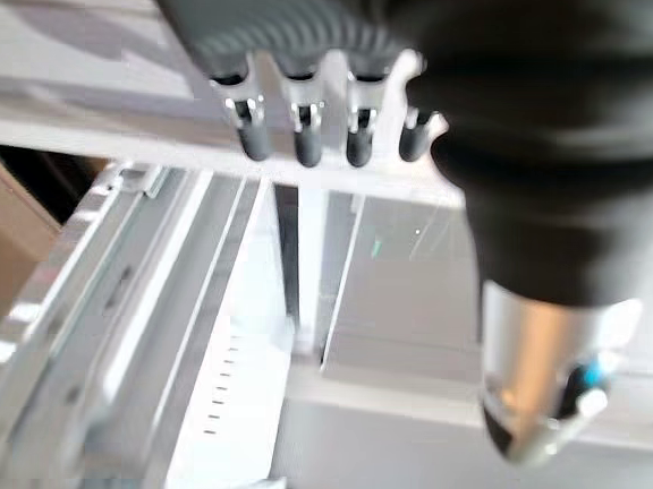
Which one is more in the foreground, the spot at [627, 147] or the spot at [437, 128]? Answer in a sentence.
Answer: The spot at [627, 147] is closest.
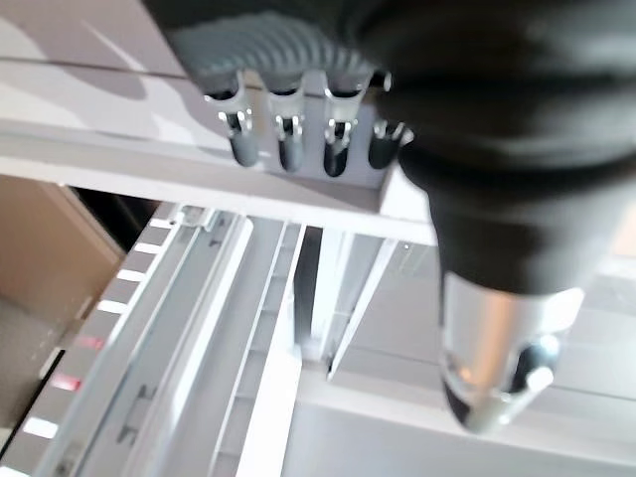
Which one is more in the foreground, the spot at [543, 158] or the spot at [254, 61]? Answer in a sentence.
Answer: The spot at [543, 158] is closest.
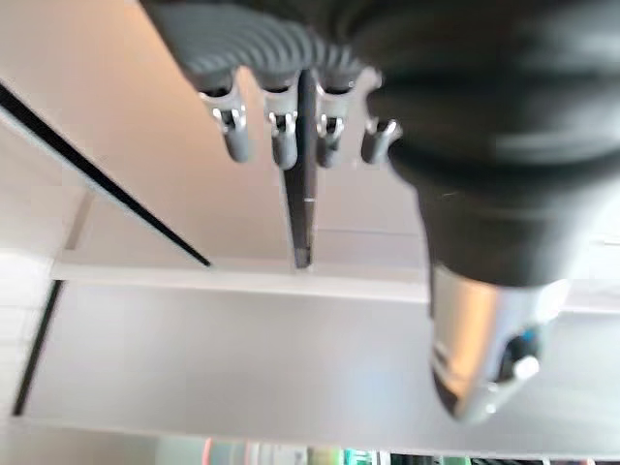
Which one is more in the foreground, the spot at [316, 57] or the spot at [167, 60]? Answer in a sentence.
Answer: The spot at [316, 57] is closest.
